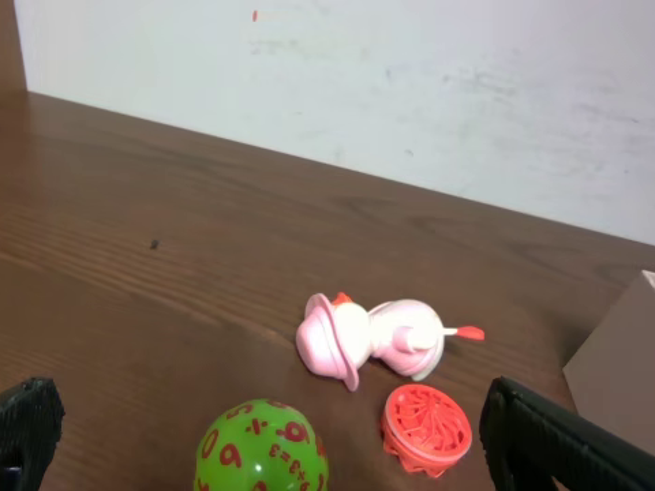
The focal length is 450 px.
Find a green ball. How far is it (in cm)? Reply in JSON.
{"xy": [262, 454], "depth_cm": 19.2}
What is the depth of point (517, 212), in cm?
57.8
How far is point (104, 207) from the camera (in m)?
0.450
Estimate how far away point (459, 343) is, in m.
0.362
